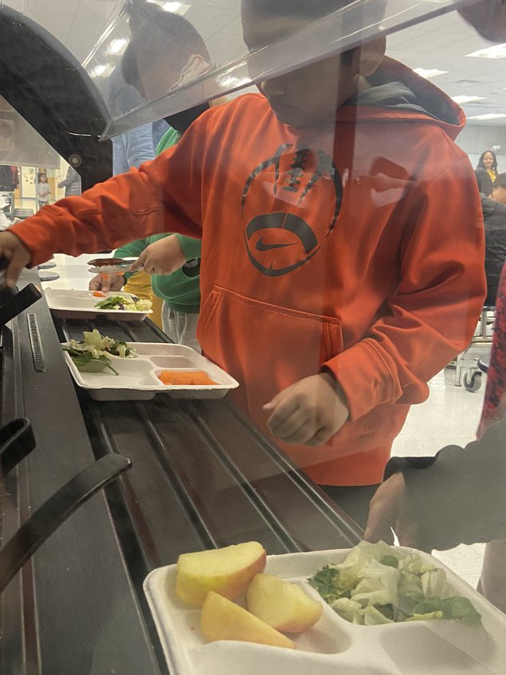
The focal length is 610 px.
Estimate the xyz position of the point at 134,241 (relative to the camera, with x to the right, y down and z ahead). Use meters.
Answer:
(-0.19, -0.15, 0.95)

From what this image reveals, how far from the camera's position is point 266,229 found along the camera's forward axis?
646mm

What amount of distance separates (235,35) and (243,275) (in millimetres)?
268

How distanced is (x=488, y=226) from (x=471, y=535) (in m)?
0.23

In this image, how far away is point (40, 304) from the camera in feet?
4.25

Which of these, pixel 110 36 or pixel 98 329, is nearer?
pixel 110 36

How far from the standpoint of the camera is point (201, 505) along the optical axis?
0.60 meters

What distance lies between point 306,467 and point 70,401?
1.03 feet

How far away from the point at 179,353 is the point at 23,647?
67 cm

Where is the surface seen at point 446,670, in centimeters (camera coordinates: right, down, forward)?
(13, 22, 41)

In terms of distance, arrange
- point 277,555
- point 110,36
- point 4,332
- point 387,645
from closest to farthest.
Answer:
point 387,645
point 277,555
point 110,36
point 4,332

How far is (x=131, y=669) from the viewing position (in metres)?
0.40

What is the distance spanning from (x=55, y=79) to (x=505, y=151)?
0.58 metres

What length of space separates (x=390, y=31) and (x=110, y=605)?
0.45m

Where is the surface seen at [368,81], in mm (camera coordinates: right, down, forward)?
(98, -219, 513)

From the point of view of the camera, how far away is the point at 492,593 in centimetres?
45

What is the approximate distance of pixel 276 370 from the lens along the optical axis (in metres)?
0.71

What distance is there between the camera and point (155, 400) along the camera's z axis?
88 cm

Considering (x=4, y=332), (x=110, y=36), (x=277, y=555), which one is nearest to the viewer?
(x=277, y=555)

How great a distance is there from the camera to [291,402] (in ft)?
2.13

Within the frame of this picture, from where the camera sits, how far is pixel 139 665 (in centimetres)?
40

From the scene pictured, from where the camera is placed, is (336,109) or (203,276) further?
(203,276)

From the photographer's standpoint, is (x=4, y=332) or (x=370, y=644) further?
(x=4, y=332)
